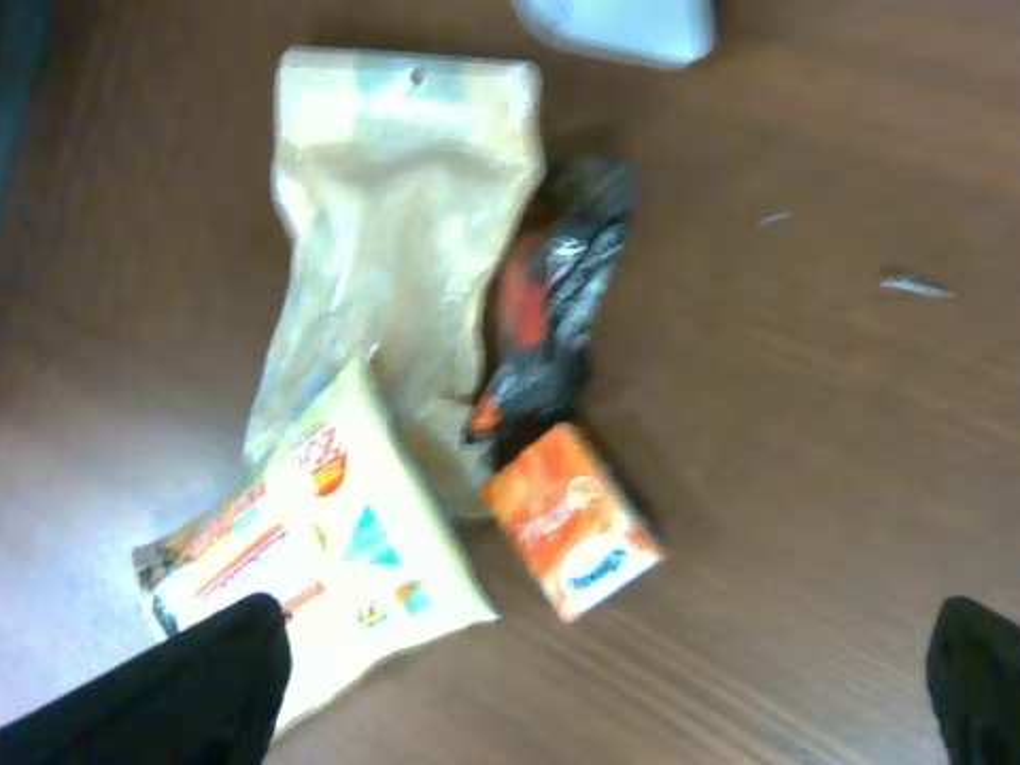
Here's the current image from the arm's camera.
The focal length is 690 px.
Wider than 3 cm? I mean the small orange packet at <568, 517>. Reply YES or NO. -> YES
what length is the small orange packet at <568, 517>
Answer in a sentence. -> I'd guess 7.4 cm.
